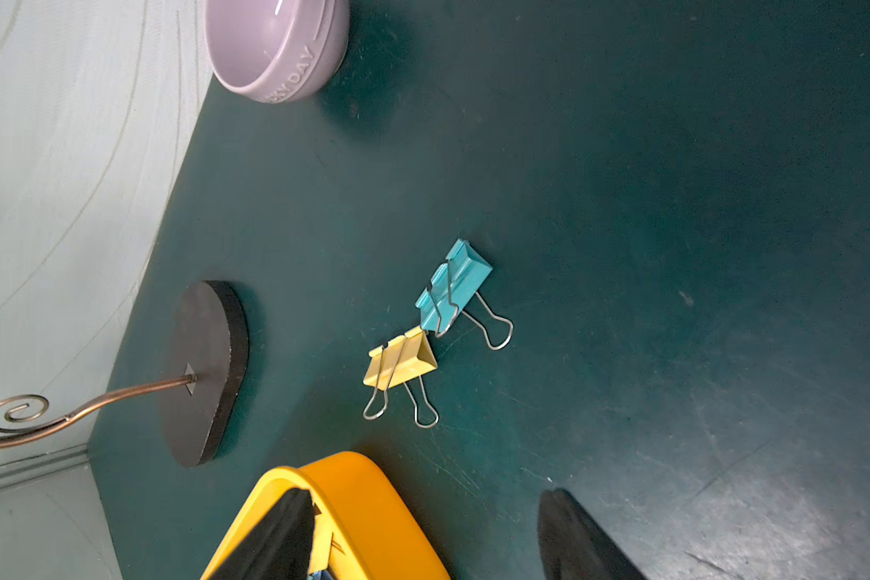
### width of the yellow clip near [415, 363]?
0.027 m

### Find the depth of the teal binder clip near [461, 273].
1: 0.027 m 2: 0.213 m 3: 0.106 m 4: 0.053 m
2

